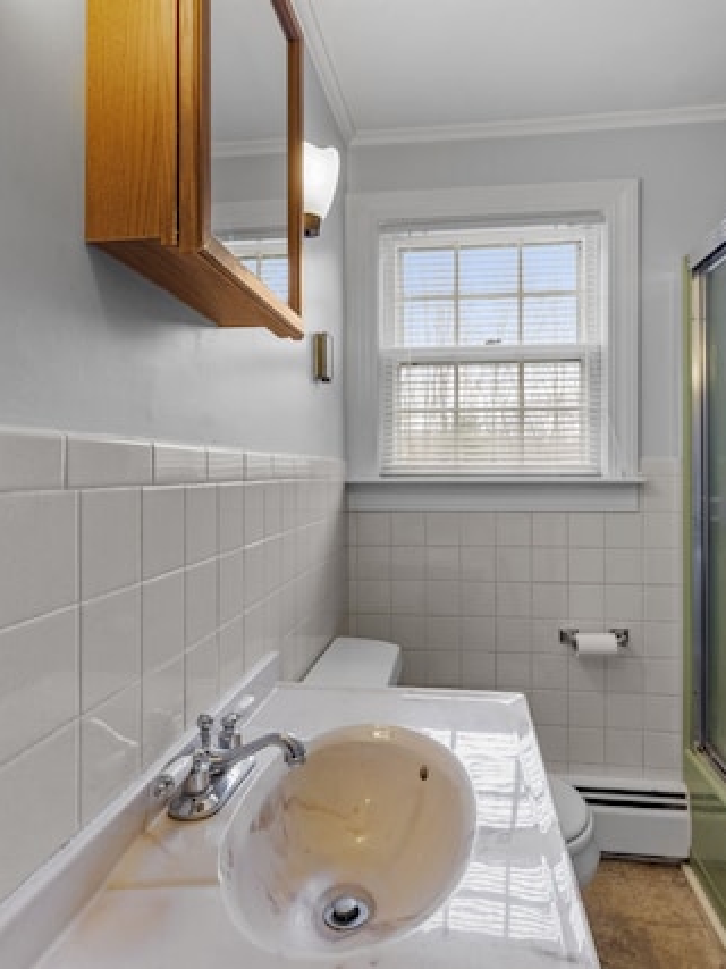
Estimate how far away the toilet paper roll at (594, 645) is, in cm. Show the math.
Edges: (574, 644), (619, 643)
Physical span ≈ 13.7 cm
Span in the image = √((619 - 574)² + (644 - 643)²) = 45 px
Focal length ≈ 640 px
Distance = focal length × physical span / span in the image = 640 × 13.7 / 45 = 194.8 cm
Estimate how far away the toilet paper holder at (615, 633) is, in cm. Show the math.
Edges: (558, 639), (630, 638)
Physical span ≈ 22.6 cm
Span in the image = √((630 - 558)² + (639 - 638)²) = 72 px
Distance = focal length × physical span / span in the image = 640 × 22.6 / 72 = 200.9 cm
